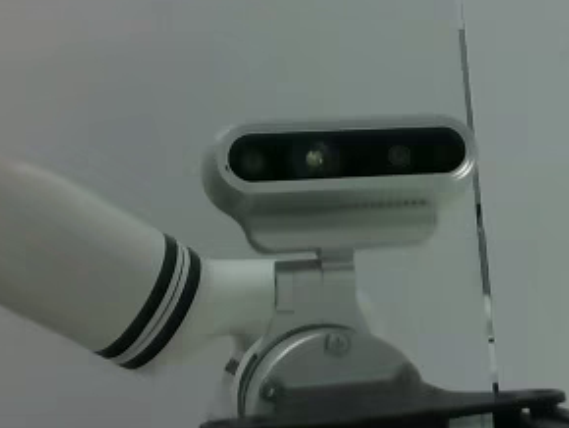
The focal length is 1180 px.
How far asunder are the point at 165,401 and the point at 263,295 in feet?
0.955

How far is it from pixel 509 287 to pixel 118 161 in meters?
0.263

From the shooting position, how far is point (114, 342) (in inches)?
19.76

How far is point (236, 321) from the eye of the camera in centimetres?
51.8

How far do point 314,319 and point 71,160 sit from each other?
0.312 metres

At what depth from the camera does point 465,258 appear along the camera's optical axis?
0.766 m

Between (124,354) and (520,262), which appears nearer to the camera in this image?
(124,354)

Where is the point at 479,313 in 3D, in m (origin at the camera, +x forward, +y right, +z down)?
(0.768, 0.127, 0.065)

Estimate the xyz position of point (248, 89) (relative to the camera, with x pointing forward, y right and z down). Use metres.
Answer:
(0.762, -0.023, -0.079)

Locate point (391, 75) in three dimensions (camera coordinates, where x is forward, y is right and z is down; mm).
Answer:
(758, 68, -89)

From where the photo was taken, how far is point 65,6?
2.505 ft

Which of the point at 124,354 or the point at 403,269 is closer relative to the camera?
the point at 124,354

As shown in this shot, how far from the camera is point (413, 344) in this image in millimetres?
773

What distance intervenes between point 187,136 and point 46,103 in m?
0.089

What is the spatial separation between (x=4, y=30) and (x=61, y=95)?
0.169 feet

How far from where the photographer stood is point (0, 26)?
766 mm

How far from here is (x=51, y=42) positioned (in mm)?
766

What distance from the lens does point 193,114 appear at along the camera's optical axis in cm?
76.5

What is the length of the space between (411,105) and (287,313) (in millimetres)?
286

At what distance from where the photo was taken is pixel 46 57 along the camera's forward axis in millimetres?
766
